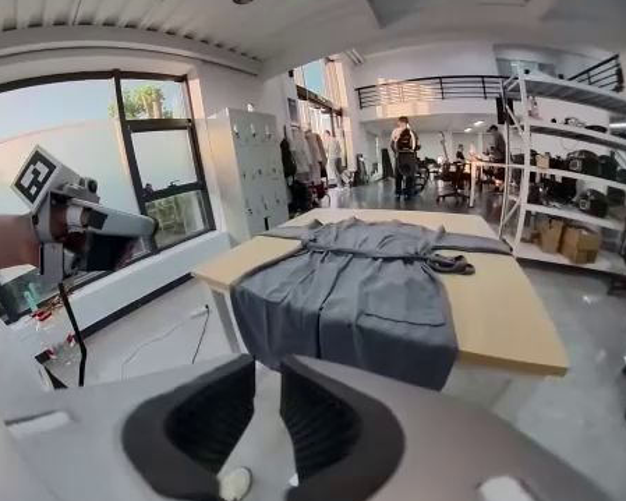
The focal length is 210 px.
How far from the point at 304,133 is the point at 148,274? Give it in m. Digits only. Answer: 3.40
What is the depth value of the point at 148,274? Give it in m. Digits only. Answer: 1.77
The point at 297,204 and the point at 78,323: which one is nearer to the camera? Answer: point at 78,323
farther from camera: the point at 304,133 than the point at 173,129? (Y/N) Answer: Y
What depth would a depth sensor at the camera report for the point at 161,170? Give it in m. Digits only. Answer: 2.00
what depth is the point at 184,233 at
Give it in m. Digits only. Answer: 2.45
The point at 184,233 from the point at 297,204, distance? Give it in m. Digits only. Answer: 2.08
